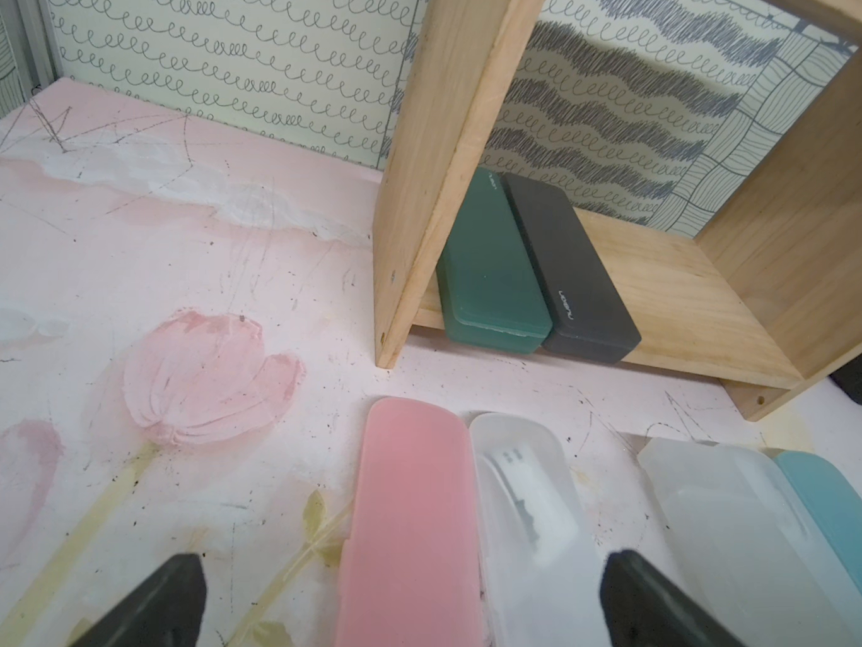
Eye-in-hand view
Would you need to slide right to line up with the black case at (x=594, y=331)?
Yes
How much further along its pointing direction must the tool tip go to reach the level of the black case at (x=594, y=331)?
7.9 inches
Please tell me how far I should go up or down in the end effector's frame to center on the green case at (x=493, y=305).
Down by 0.8 inches
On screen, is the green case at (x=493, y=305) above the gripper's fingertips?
Yes
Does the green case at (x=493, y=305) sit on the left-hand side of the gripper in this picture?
No
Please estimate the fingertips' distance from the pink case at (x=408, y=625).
5.8 inches
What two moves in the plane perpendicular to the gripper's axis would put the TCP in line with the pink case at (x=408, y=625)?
Right by 0.1 inches, down by 5.2 inches
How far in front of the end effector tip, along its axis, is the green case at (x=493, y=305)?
7.7 inches
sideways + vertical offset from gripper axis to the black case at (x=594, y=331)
Right by 5.2 inches, down by 1.6 inches
